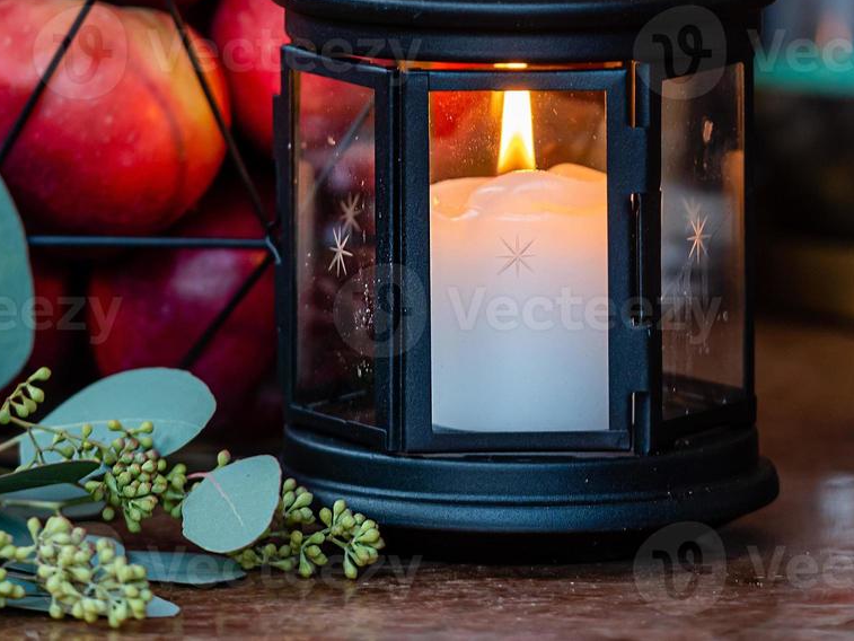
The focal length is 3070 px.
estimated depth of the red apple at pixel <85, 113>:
0.79 meters.
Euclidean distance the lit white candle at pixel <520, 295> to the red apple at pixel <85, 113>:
0.14 meters.
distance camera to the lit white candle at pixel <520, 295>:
0.72 meters.
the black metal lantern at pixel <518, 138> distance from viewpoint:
0.71 meters.
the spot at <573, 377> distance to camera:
0.72 meters.
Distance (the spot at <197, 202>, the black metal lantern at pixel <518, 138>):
0.14 meters.
